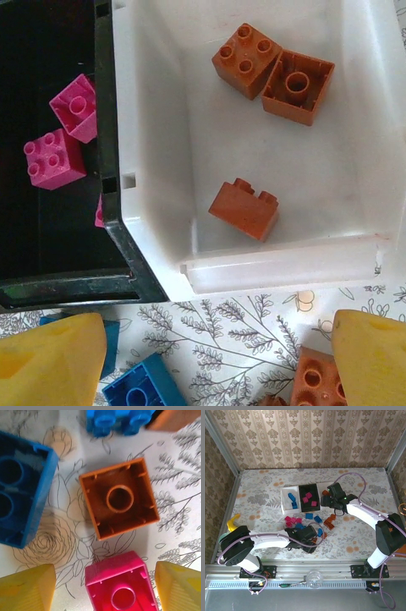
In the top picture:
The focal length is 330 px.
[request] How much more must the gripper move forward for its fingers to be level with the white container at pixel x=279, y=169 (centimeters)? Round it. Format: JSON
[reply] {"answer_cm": 12}
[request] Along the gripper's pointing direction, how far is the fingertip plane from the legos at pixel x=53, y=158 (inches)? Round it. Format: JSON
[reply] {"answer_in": 6}
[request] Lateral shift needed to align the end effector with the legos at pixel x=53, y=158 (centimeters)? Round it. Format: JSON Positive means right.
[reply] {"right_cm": -11}
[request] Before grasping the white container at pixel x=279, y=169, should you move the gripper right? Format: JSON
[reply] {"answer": true}
